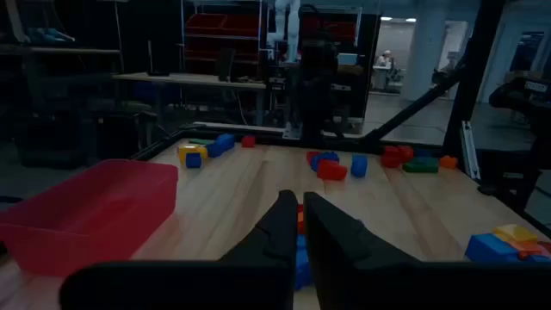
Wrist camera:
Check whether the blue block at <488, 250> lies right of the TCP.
yep
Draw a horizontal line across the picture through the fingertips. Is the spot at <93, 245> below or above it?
below
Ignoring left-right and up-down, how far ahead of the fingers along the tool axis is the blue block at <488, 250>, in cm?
18.5 cm
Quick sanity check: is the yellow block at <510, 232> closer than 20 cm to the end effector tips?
nope
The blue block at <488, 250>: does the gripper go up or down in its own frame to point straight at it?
down
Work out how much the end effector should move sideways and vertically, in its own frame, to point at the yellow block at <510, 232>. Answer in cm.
right: 30.5 cm, then down: 16.9 cm
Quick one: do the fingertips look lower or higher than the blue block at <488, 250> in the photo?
higher
